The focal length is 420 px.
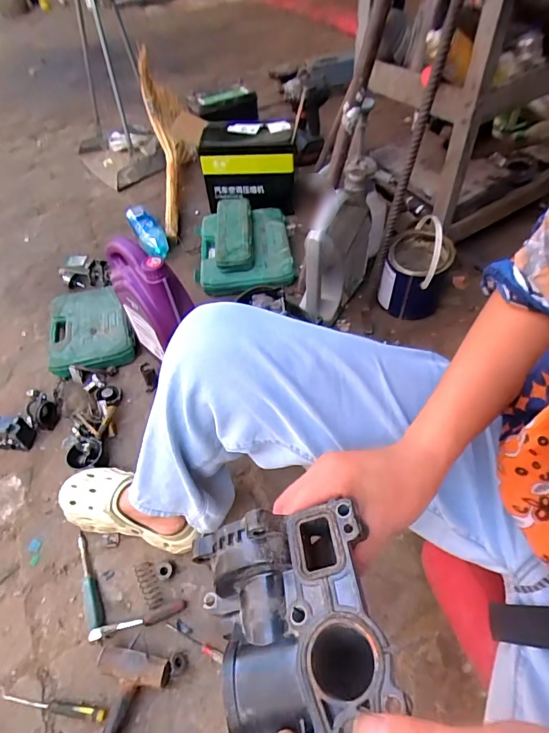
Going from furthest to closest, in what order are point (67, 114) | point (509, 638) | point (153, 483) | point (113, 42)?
1. point (67, 114)
2. point (113, 42)
3. point (153, 483)
4. point (509, 638)

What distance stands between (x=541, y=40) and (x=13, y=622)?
1.410 m

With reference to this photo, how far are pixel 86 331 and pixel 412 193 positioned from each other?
0.840 meters

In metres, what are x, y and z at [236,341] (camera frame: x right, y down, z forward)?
(-0.036, -0.024, 0.397)

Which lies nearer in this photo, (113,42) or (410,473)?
(410,473)

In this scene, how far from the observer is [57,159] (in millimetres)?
1518

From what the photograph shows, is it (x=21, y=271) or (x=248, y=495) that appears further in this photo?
(x=21, y=271)

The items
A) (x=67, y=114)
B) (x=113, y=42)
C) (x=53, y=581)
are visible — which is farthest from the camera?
(x=67, y=114)

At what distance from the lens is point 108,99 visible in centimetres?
160.9

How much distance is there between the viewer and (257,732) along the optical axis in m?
0.231

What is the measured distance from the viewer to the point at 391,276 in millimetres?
936

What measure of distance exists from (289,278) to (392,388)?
727 millimetres

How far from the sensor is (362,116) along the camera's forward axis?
2.792 ft

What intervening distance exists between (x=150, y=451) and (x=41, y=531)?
0.353 metres

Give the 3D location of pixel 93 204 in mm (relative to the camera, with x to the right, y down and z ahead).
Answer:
(-587, -522, 1372)

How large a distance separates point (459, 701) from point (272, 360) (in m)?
0.568

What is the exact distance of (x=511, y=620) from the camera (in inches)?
14.76

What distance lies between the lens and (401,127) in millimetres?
1597

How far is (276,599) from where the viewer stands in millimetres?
264

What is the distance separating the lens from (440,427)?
0.327 metres

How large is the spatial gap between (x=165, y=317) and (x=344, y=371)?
1.697ft

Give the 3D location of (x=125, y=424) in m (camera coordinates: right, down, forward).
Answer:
(-0.312, 0.122, 0.886)

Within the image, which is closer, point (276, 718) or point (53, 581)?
point (276, 718)
